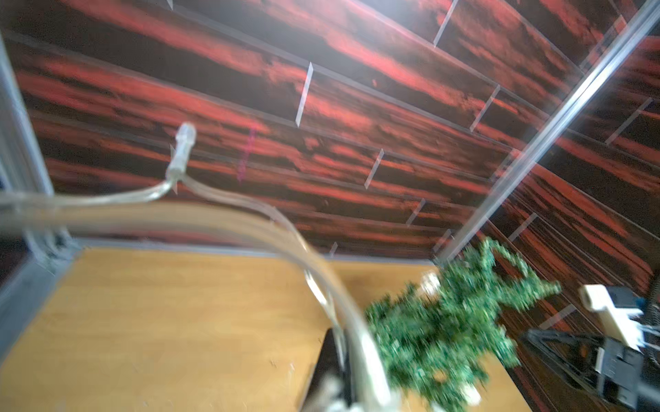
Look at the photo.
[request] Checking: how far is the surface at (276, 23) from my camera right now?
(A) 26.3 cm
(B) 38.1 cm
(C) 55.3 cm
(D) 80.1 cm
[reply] (B) 38.1 cm
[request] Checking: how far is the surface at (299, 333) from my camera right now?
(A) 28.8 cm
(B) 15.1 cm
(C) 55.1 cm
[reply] (C) 55.1 cm
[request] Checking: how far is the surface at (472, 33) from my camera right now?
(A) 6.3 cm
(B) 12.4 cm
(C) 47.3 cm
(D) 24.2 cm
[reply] (C) 47.3 cm
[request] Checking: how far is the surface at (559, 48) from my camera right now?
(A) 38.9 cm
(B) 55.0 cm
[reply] (B) 55.0 cm
